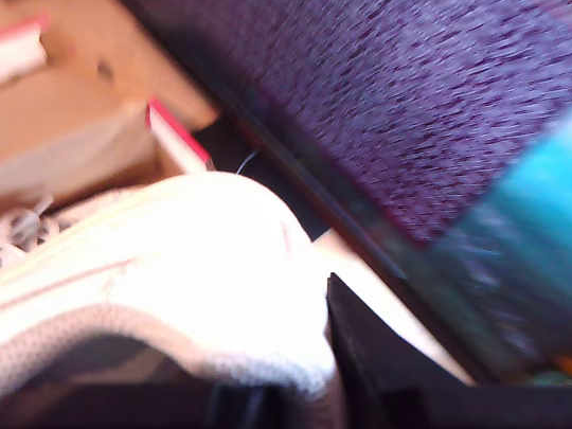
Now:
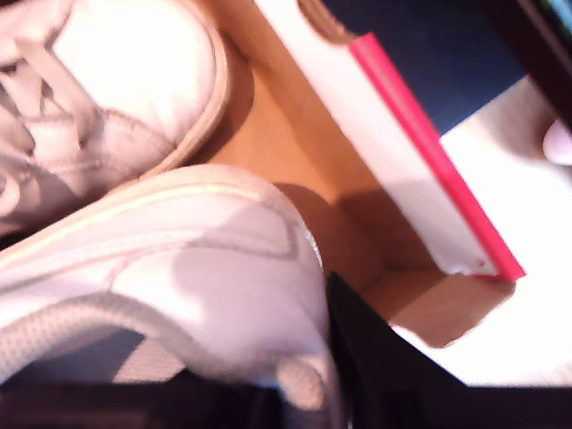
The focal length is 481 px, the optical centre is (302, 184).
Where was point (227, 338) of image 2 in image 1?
moved
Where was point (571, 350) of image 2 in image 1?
hidden
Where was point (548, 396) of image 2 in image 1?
on the gripper
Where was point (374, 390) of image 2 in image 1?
on the gripper
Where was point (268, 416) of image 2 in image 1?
on the gripper
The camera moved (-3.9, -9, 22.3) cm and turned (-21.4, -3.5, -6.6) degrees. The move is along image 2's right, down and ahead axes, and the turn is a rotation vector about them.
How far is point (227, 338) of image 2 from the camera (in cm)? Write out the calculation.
Same point in image 1: it moved, so can't triangulate
Estimated depth ≈ 7.1 cm
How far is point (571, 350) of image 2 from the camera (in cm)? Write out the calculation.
Same point in image 1: hidden, so can't triangulate
Estimated depth ≈ 27.0 cm
